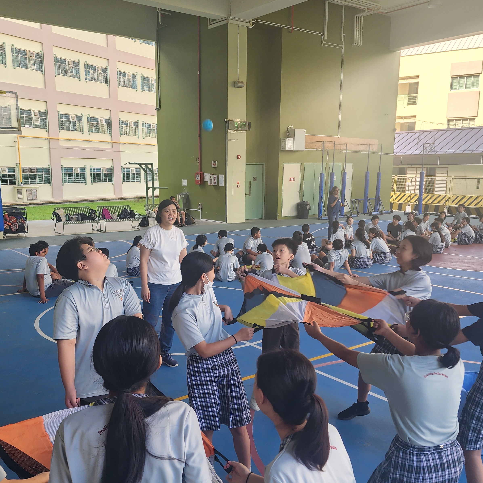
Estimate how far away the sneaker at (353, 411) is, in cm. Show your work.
Opposite edges: (337, 416), (369, 407)
True span across the view ≈ 26.7 cm
Span in pixels = √((369 - 337)² + (416 - 407)²) = 33 px
Focal length ≈ 540 px
Distance from the camera = focal length · true span / span in pixels = 540 · 26.7 / 33 = 436.9 cm
